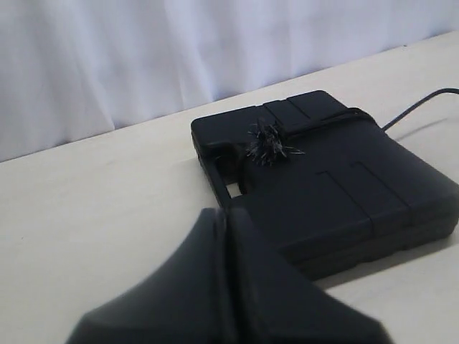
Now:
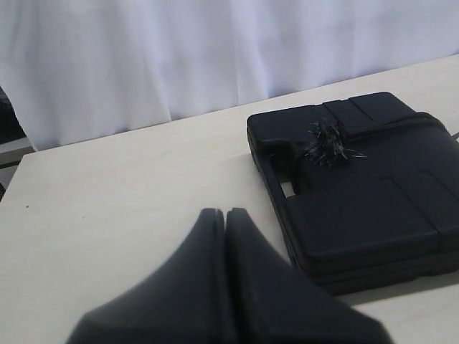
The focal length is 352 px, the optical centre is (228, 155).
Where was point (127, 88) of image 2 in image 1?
[63, 98]
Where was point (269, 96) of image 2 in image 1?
[214, 99]
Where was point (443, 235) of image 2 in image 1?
[375, 221]
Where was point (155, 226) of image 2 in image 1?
[100, 241]
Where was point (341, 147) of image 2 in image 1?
[280, 146]
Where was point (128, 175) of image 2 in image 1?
[69, 190]
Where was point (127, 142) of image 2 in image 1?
[67, 155]
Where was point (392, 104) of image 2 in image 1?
[326, 102]
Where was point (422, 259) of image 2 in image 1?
[358, 246]
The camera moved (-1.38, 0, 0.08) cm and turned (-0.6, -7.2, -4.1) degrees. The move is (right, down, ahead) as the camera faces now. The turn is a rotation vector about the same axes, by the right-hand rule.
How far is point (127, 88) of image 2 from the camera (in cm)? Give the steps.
In image 1: (63, 98)
Lens distortion: small
With the camera's turn undone = (63, 98) rotated by (0.6, 7.2, 4.1) degrees = (118, 87)
Disparity in x = 118 − 127 = -9 px, too small to triangulate
Depth by eye ≈ 62.2 cm
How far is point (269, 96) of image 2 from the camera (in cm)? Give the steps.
In image 1: (214, 99)
Lens distortion: small
With the camera's turn undone = (214, 99) rotated by (0.6, 7.2, 4.1) degrees = (262, 96)
Disparity in x = 262 − 269 = -7 px, too small to triangulate
Depth by eye ≈ 71.4 cm
